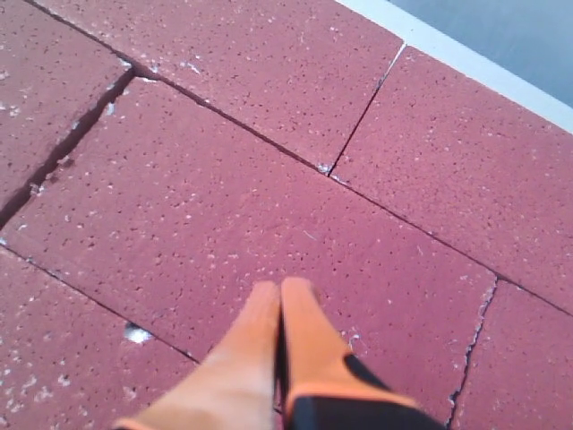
Prompt: The brick at x=450, y=156, relative to the gripper: left side or right side?
A. right
B. left
Response: A. right

Prompt: How far is the brick at x=450, y=156 beyond where the jaws currently end, along the gripper axis?
A. 16.0 centimeters
B. 32.0 centimeters
Response: A. 16.0 centimeters

